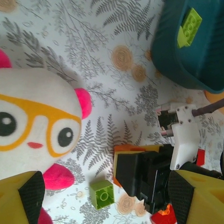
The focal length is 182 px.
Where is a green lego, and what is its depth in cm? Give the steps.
Pixel: (102, 194)
Edge pixels: (89, 195), (113, 193)
Span in the image = sqrt((113 - 89)**2 + (195 - 193)**2) = 24 px
Physical span ~ 3.8 cm
Distance from the camera = focal length * physical span / span in the image = 182 * 3.8 / 24 = 28.8 cm
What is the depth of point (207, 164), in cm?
43.0
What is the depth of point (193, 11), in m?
0.34
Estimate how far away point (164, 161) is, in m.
0.21
